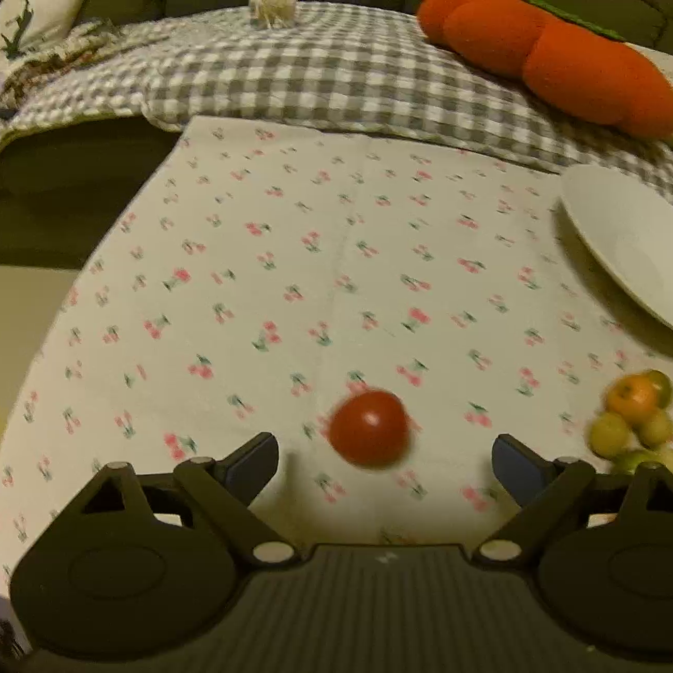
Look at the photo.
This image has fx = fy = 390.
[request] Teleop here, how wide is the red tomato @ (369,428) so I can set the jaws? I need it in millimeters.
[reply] 36 mm.
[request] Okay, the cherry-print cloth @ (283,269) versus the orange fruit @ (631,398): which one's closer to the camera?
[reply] The orange fruit.
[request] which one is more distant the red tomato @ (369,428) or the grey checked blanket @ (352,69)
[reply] The grey checked blanket.
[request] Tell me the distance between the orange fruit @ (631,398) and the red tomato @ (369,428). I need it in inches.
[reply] 6.2 in.
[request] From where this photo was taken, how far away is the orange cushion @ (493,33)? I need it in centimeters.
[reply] 29.0 cm.
